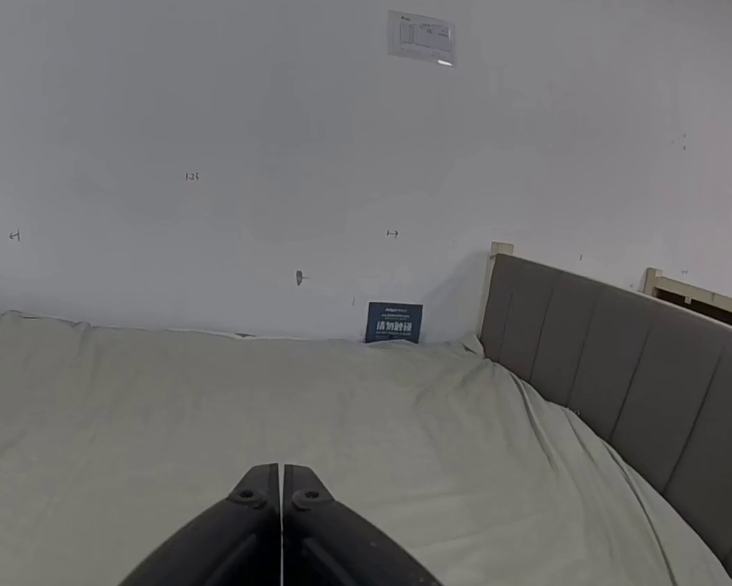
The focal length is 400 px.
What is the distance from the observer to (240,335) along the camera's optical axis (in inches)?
44.88

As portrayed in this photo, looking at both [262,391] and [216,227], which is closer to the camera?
[262,391]

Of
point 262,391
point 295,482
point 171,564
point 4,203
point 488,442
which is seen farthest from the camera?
point 4,203

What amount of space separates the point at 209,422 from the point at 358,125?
901mm

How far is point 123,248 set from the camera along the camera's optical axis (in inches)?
40.63

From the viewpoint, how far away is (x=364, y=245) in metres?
1.187

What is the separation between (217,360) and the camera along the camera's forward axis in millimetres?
896

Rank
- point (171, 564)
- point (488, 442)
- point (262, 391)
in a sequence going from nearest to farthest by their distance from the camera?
point (171, 564), point (488, 442), point (262, 391)

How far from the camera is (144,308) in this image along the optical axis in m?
1.083

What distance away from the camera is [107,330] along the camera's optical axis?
0.951 metres

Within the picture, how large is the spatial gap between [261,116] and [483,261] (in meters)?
0.821

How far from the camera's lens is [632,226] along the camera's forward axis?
1.392 m

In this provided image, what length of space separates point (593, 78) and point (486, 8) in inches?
19.22

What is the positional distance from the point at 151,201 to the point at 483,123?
1053mm

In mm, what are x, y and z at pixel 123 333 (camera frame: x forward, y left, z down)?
(952, 663, 112)

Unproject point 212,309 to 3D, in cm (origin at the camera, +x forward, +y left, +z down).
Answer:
(112.9, 45.8, 4.9)

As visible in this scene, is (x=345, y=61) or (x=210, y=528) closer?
(x=210, y=528)

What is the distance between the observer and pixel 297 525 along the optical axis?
0.254 feet

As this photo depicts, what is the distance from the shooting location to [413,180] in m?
1.176

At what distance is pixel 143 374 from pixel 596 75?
5.770 feet

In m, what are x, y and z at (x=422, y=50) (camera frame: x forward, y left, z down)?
(1.094, -0.205, -0.745)

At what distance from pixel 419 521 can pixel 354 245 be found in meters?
0.841

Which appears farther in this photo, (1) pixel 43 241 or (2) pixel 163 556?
(1) pixel 43 241
